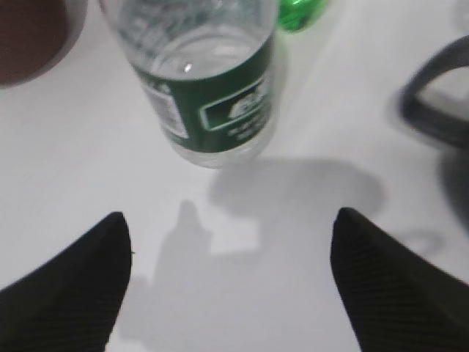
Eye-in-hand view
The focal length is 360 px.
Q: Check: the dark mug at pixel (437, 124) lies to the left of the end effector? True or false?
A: False
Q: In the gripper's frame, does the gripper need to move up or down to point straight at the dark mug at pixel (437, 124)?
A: Up
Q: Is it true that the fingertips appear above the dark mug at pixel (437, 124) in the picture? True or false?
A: False
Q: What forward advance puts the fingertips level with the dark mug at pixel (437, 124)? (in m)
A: 0.045 m
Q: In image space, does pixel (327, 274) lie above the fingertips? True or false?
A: False
